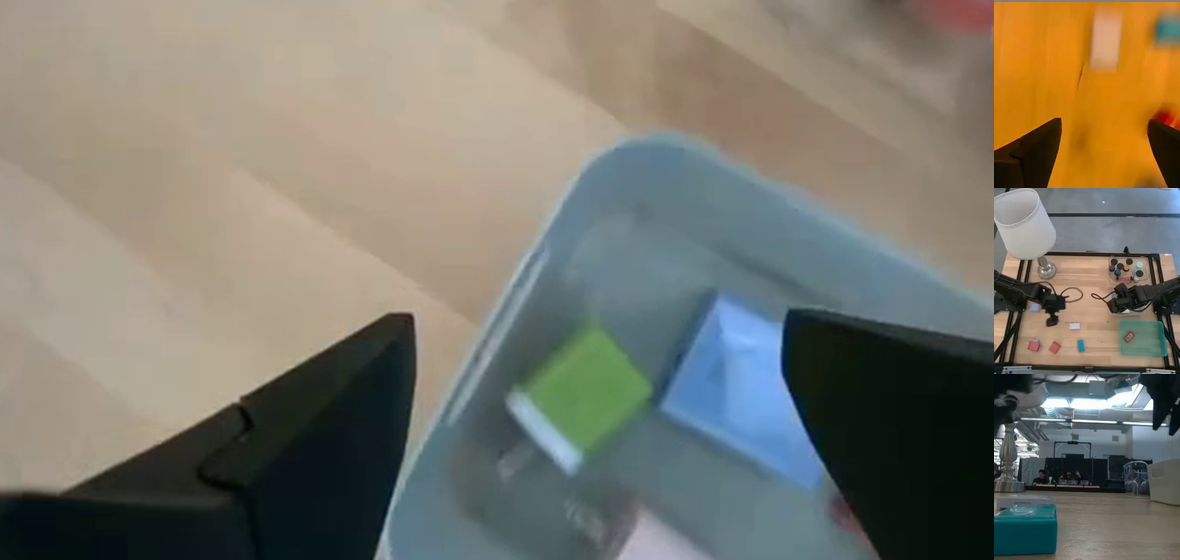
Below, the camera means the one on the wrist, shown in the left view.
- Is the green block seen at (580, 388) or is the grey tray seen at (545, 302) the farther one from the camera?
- the grey tray
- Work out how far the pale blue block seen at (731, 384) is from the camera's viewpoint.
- 9.1 inches
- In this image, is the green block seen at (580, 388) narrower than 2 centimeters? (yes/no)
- no
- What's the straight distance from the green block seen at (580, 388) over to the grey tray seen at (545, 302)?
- 1.8 inches
